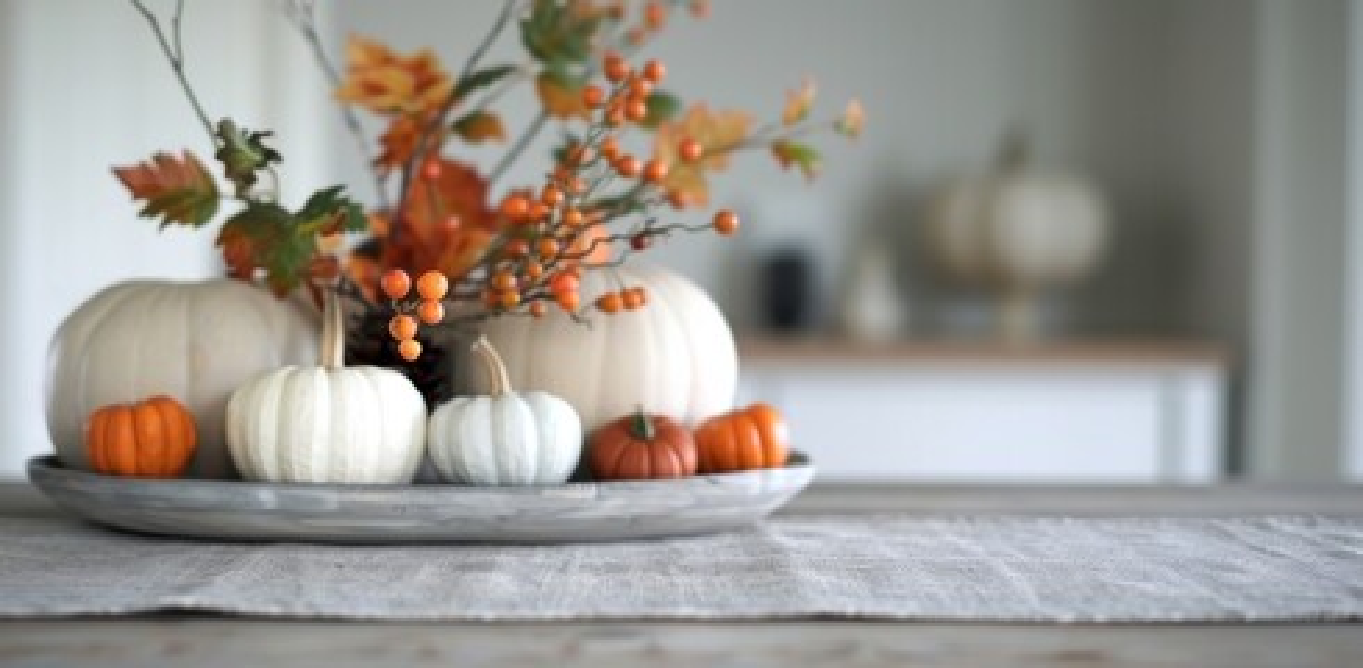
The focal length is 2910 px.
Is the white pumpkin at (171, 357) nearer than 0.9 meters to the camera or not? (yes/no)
No.

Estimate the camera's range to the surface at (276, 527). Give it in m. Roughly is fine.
About 1.8 meters.

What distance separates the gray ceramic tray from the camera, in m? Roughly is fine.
About 1.8 meters.

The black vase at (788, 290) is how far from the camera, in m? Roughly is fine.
About 3.7 meters.

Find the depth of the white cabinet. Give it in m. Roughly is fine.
About 3.4 meters.

